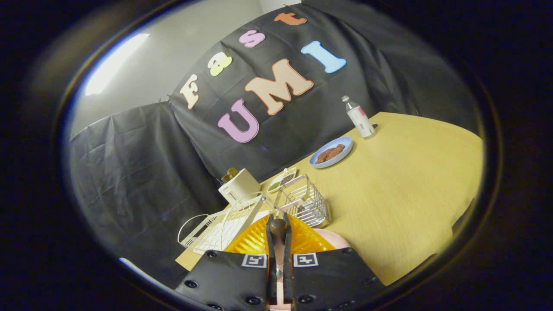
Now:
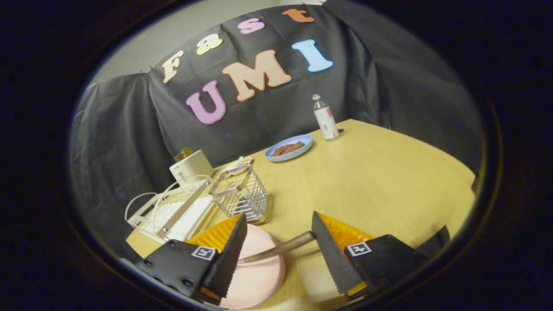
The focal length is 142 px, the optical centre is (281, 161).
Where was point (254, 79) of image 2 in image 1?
[279, 91]
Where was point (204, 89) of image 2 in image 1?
[232, 109]
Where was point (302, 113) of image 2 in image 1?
[332, 116]
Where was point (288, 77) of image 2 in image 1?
[310, 83]
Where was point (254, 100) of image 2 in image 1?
[284, 112]
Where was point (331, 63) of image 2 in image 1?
[344, 60]
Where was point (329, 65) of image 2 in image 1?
[343, 63]
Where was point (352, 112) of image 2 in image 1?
[380, 105]
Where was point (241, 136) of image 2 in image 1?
[281, 148]
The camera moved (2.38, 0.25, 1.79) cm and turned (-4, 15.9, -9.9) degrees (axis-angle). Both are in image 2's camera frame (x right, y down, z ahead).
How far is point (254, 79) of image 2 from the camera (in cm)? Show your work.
Match in image 1: (279, 91)
Lens distortion: too large to triangulate
Depth ≈ 71.9 cm
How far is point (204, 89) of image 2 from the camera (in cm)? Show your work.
Match in image 1: (232, 109)
Lens distortion: too large to triangulate
Depth ≈ 74.9 cm
